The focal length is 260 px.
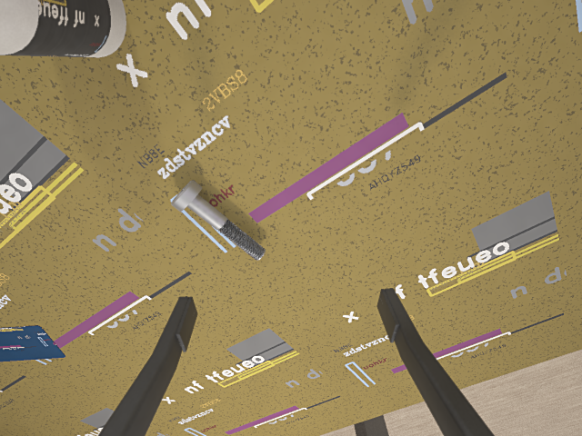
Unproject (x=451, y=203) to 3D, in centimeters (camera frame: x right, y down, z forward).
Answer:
(12.5, -1.2, 20.6)

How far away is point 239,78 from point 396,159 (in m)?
0.12

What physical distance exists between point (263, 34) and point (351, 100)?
64 mm

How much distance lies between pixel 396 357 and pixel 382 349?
2.5 cm

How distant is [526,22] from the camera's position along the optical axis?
14.8 cm

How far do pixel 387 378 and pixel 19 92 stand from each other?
43.4 cm

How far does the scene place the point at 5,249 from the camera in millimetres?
217

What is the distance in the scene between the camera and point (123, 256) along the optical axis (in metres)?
0.22

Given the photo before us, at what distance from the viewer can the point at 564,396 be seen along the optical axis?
1.88 metres

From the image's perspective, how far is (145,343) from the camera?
28.5 cm

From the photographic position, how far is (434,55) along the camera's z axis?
15.6 cm

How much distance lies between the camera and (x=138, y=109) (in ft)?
0.55

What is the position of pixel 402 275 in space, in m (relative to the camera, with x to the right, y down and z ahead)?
(0.103, 0.053, 0.244)

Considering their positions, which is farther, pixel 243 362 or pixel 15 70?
pixel 243 362

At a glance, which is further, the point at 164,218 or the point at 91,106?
the point at 164,218

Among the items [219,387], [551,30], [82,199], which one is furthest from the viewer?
[219,387]

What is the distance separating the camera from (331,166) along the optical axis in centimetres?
18.9
